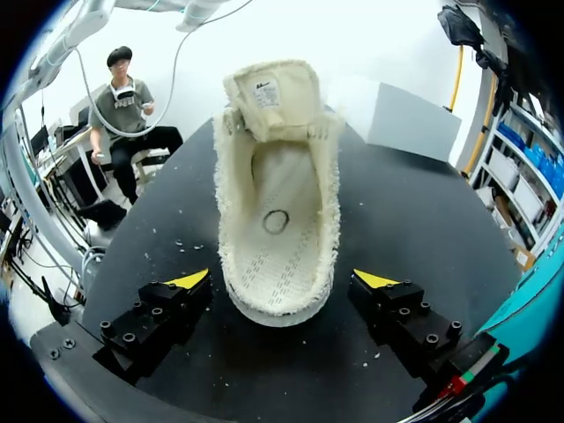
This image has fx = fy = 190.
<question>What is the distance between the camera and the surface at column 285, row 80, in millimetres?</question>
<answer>144mm, roughly.</answer>
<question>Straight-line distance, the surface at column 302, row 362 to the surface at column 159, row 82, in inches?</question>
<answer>About 78.6in, straight-line.</answer>
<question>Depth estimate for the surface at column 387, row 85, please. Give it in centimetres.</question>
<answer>It's about 26.1cm away.</answer>
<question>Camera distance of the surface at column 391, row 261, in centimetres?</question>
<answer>It's roughly 15.2cm from the lens.</answer>
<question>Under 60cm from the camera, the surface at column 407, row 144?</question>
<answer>yes</answer>
